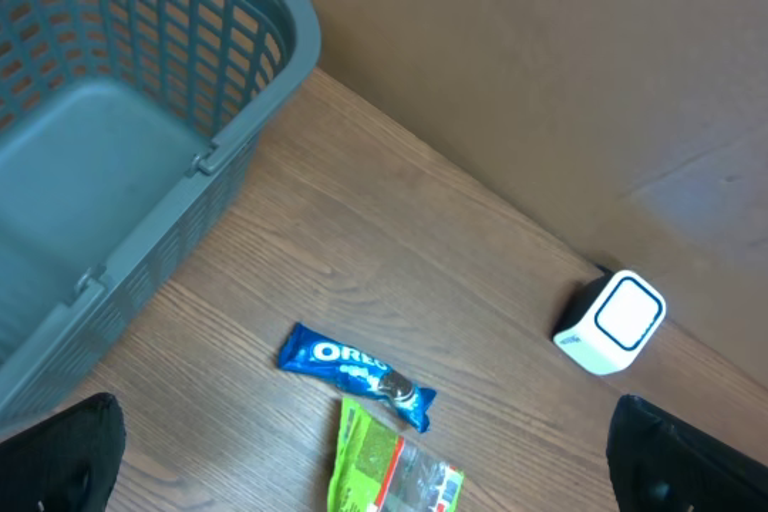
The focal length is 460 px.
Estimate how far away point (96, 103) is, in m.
0.551
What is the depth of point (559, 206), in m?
0.672
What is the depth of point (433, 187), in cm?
67.4
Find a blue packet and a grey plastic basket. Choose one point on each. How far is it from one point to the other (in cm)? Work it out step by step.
Blue packet: pixel (316, 356), depth ≈ 51.6 cm
Grey plastic basket: pixel (91, 105), depth ≈ 54.8 cm
Difference in the image plane ≈ 39.9 cm
Depth difference = 54.8 − 51.6 = 3.2 cm
Distance = √(difference in the image plane² + depth difference²) = √(39.9² + 3.2²) = 40.0 cm
